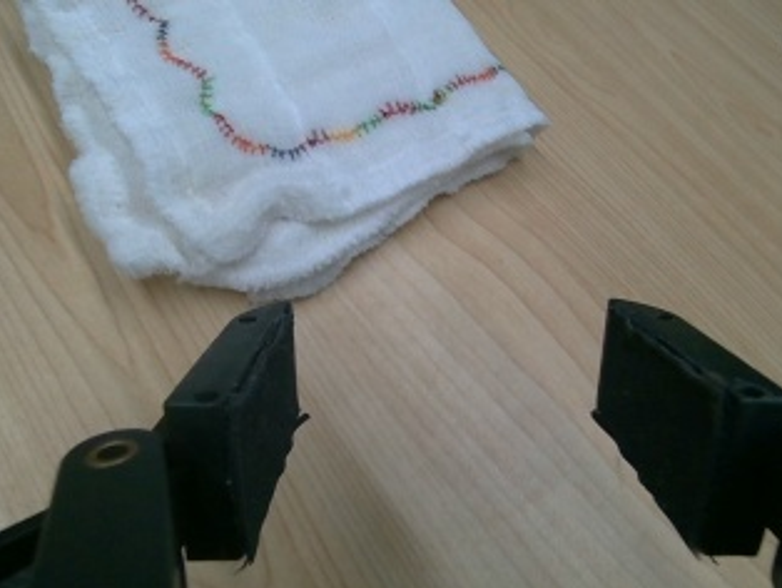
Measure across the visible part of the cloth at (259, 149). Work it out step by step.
Real size ≈ 15.0 cm
Edges: (78, 149), (519, 149)
Size in the image = 519 - 78 = 441 px
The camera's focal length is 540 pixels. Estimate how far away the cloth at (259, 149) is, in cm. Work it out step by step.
Distance from the camera = focal length × real size / size in the image = 540 × 15.0 / 441 = 18.4 cm
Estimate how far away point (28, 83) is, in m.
0.18
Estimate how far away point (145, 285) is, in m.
0.16
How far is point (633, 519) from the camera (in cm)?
16.1
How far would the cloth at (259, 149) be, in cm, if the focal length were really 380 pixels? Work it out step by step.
Distance from the camera = focal length × real size / size in the image = 380 × 15.0 / 441 = 12.9 cm
